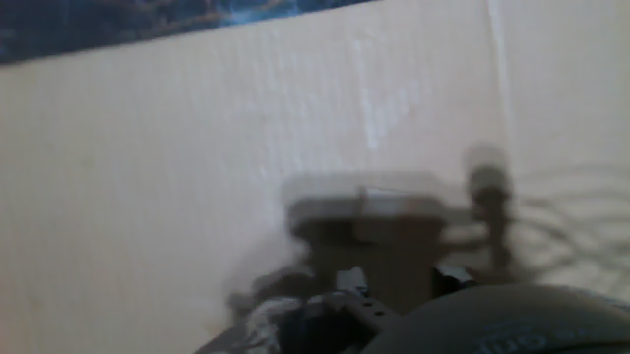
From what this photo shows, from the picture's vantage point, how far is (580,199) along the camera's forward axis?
0.944ft

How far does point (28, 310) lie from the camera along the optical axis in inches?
10.89

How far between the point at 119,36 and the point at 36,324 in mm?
185

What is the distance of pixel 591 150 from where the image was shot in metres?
0.285

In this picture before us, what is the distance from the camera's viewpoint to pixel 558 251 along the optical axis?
0.953ft

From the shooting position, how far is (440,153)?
28.1 cm

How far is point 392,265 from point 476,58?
14.0 centimetres

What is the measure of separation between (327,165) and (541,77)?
0.145 m

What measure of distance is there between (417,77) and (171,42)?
0.150 m

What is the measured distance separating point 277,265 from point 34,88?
179 mm

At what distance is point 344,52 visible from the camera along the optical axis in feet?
0.894

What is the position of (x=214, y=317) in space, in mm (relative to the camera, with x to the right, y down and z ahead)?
(-68, 87, 283)

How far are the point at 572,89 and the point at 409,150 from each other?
110 mm

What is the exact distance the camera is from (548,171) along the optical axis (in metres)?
0.285

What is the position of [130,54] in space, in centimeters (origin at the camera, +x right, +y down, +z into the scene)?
(-11.4, -7.5, 26.6)

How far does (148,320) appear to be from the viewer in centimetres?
28.1

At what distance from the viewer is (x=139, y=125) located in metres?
0.270

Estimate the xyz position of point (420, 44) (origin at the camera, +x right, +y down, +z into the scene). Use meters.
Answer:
(0.061, -0.083, 0.275)
